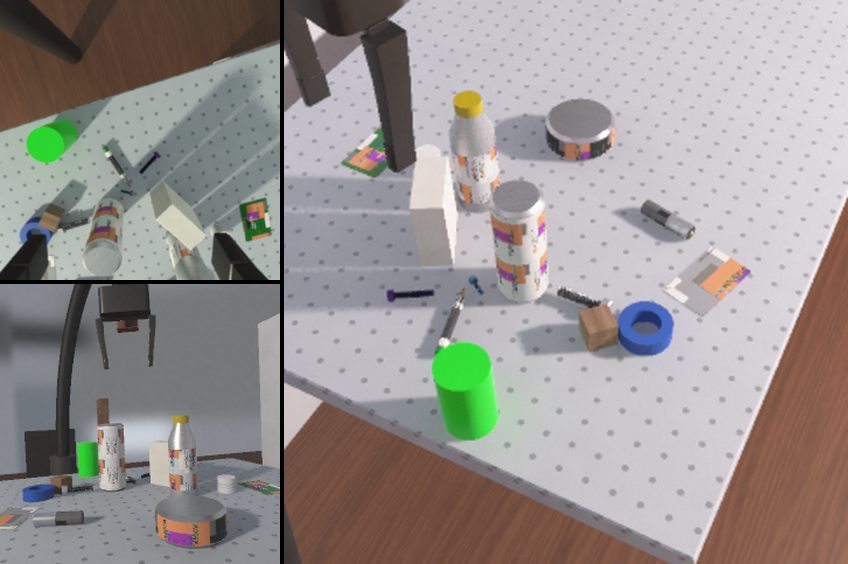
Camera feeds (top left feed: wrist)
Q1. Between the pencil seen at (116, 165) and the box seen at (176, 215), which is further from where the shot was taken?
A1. pencil

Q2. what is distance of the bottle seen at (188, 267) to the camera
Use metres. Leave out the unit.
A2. 0.337

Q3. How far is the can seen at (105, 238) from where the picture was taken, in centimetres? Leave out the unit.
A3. 29.8

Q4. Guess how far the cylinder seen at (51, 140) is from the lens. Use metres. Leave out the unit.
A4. 0.305

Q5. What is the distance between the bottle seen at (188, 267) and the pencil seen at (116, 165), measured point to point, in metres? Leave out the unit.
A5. 0.196

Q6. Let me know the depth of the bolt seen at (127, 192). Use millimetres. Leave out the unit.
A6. 413

